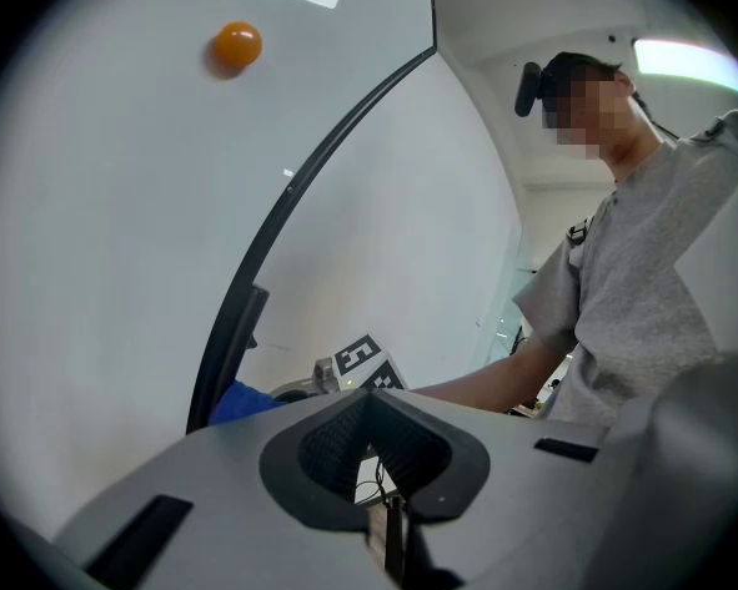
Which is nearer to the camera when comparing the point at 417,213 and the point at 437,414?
the point at 437,414

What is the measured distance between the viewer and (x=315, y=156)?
0.540 feet

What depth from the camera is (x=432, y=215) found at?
692 mm

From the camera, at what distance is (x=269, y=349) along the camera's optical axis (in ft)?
1.483

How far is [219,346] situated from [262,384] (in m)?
0.383

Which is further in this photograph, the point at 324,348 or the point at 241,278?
the point at 324,348

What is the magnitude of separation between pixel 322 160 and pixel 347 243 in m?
0.353

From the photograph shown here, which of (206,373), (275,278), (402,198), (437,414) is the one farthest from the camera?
(402,198)

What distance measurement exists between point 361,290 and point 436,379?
0.690 m

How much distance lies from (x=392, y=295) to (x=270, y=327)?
39.8cm

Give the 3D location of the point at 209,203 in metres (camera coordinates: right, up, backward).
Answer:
(-0.340, 0.193, -0.309)

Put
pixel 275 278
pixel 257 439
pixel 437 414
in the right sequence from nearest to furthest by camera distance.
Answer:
pixel 257 439, pixel 437 414, pixel 275 278

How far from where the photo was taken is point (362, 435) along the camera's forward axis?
9.2 cm

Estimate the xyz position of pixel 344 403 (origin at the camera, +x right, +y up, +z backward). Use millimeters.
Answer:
(-13, -54, -85)

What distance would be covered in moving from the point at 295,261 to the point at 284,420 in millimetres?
439

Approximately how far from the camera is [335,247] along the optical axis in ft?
1.660

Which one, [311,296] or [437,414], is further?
[311,296]

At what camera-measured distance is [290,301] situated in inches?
18.31

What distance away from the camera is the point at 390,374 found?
7.34 inches

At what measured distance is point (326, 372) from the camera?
0.684ft

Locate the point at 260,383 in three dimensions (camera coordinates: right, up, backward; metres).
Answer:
(-0.297, -0.241, -0.448)

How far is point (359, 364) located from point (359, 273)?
397mm

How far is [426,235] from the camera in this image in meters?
0.690
